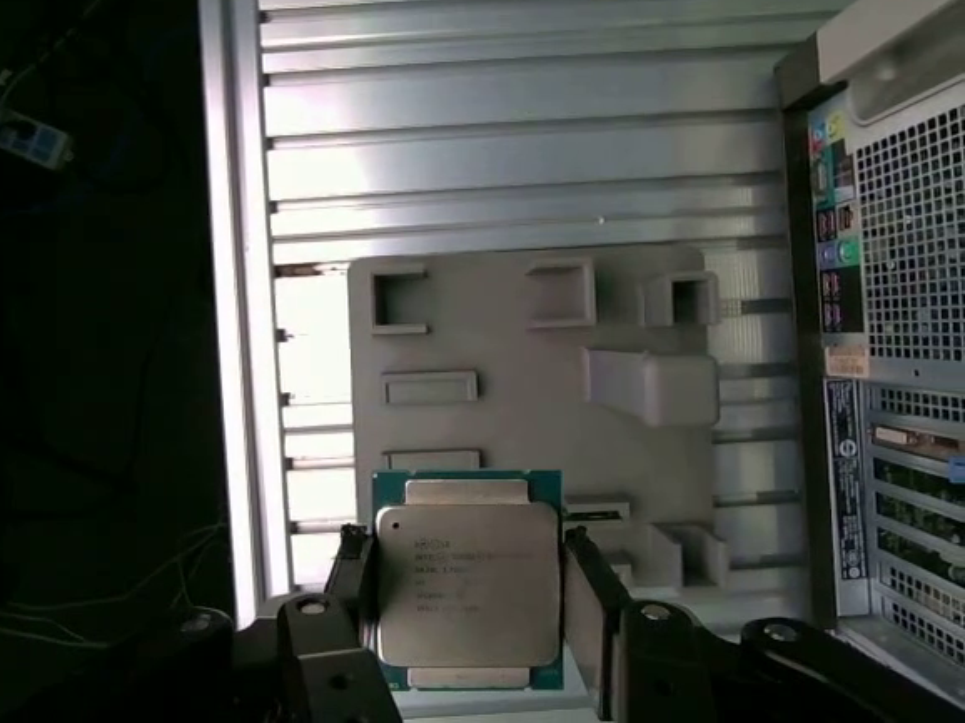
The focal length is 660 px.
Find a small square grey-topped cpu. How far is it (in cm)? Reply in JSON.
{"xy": [469, 573], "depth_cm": 14.9}
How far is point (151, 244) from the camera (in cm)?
124.2
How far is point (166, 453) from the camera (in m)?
1.243
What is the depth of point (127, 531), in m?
1.245
